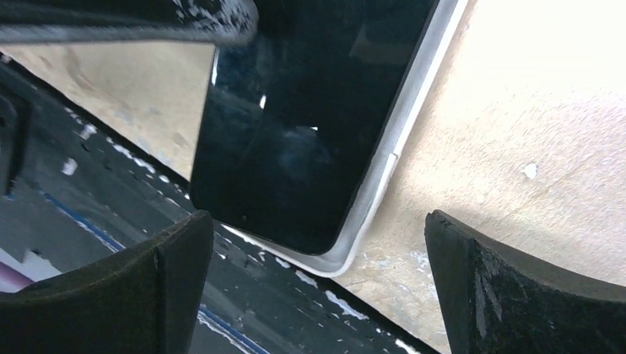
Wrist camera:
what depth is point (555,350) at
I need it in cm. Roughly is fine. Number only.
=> 7
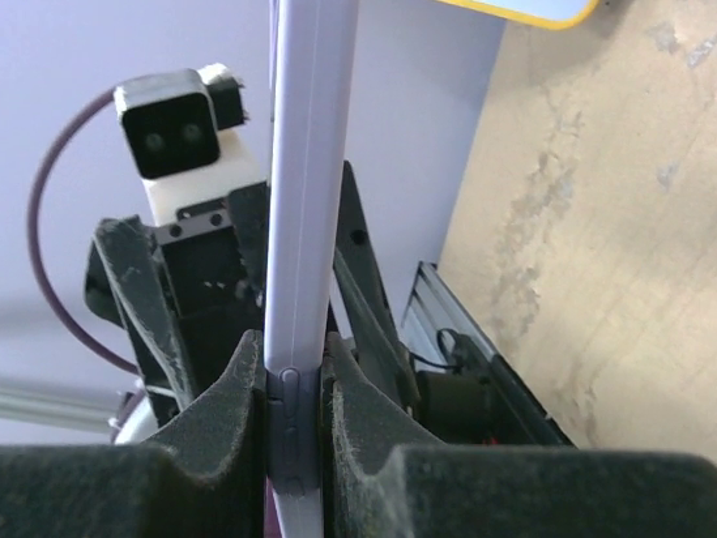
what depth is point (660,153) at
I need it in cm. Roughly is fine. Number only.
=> 36
